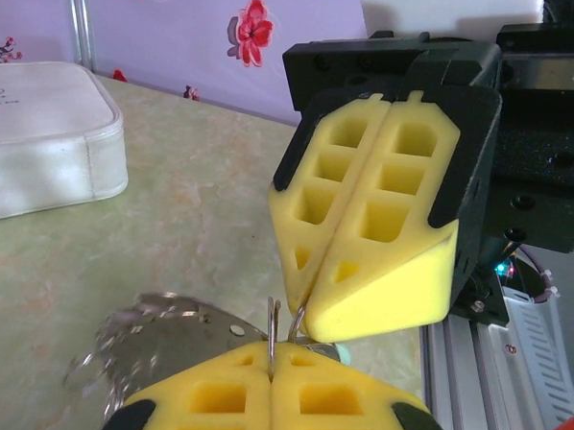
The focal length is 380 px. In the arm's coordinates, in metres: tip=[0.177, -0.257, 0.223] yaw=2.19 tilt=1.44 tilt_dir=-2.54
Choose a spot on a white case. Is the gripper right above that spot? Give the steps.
White case: pixel (41, 131)
Where the gripper would land: (271, 338)
Offset right in the picture: about -0.232 m
Offset up in the picture: about 0.307 m
Picture right, in the arm's axes = (cos(yaw), sin(yaw)) = (cos(2.19), sin(2.19)) = (-0.580, 0.814)
Picture up, in the arm's axes = (-sin(yaw), cos(yaw)) = (-0.814, -0.580)
Move = offset right * picture right + offset up * picture up = -0.232 * (-0.580, 0.814) + 0.307 * (-0.814, -0.580) = (-0.115, -0.367) m
Target = tip + move = (0.177, -0.257) + (-0.115, -0.367) = (0.062, -0.624) m
Length of the move = sqrt((-0.115)^2 + (-0.367)^2) = 0.385 m
Lined up (within 0.02 m)? 0.385 >= 0.02, so no
